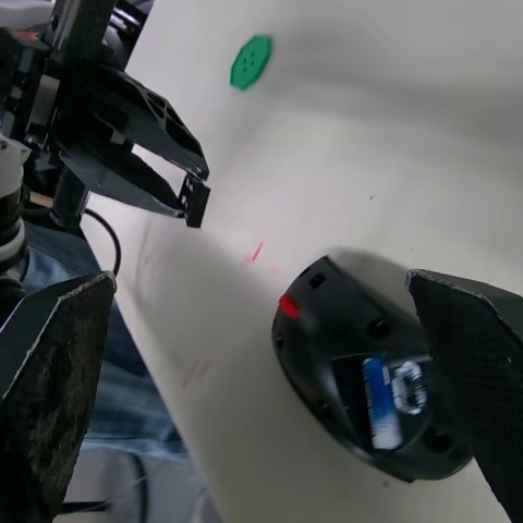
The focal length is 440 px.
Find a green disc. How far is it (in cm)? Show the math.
Position in the image: (252, 60)
Endpoints: (236, 87), (266, 34)
Size in the image = sqrt((266 - 236)^2 + (87 - 34)^2) = 61 px
Physical size: about 4.7 cm
Distance = focal length * physical size / size in the image = 440 * 4.7 / 61 = 33.9 cm
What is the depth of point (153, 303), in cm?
37.6
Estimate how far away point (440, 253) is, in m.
0.191
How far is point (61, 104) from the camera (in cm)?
16.9
